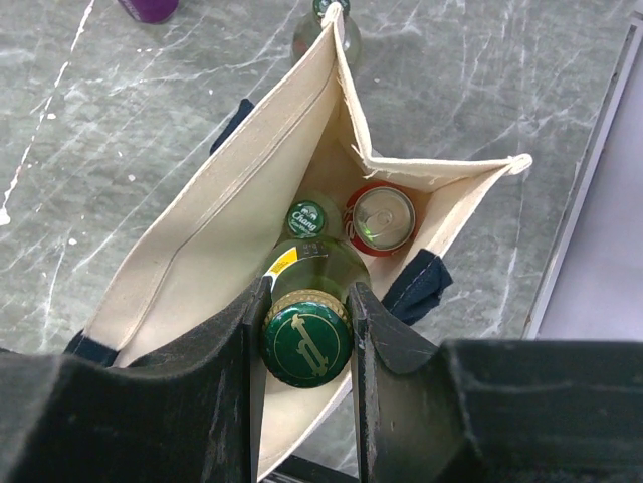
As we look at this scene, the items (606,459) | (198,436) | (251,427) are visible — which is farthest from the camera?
(251,427)

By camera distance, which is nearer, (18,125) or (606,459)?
(606,459)

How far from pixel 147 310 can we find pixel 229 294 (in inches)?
2.50

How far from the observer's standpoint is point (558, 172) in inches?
18.49

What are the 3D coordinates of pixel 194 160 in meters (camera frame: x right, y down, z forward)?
(-0.152, -0.088, 0.444)

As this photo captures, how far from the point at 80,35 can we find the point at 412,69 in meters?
0.381

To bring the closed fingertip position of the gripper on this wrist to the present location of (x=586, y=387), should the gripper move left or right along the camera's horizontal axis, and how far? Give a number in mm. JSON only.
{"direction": "right", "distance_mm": 24}

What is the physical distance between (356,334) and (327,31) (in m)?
0.143

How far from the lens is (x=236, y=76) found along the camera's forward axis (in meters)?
0.450

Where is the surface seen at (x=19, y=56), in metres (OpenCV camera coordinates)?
(-0.346, -0.203, 0.437)

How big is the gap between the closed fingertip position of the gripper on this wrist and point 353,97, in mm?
95

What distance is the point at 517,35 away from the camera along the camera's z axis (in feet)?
1.550

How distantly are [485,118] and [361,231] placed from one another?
0.247 meters

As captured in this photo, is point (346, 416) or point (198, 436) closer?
point (198, 436)

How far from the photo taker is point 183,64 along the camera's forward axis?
1.467ft

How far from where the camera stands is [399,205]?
1.115 ft

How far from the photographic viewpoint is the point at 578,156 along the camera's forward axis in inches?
18.57

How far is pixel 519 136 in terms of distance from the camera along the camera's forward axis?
0.468 m

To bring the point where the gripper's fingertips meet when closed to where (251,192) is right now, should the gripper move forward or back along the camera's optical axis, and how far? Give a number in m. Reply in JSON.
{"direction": "forward", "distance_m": 0.099}

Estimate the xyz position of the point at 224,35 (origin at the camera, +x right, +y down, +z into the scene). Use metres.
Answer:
(-0.120, -0.233, 0.451)

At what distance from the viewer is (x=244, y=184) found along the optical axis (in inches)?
9.37

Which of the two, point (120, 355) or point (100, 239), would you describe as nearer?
point (120, 355)

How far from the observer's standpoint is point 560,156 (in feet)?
1.544

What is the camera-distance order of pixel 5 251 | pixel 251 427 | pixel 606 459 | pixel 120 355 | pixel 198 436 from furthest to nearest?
pixel 5 251 > pixel 120 355 > pixel 251 427 > pixel 198 436 > pixel 606 459

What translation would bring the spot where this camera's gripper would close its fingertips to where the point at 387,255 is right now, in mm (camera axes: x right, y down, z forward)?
(53, -3, 192)

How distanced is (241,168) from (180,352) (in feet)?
0.530

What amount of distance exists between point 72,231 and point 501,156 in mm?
498
